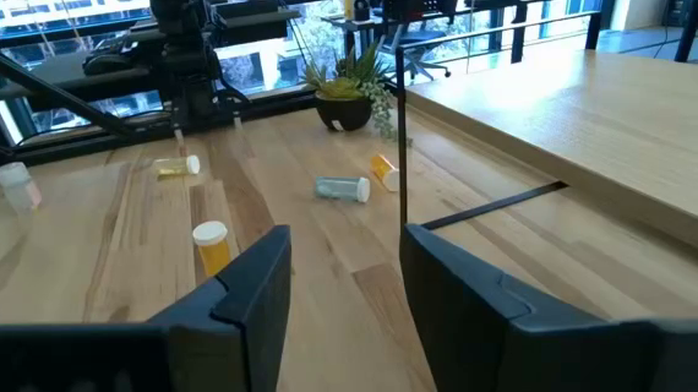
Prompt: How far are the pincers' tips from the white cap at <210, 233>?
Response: 23.3 centimetres, roughly.

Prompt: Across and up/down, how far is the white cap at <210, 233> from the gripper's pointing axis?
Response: It's 9.5 centimetres left and 10.3 centimetres down.

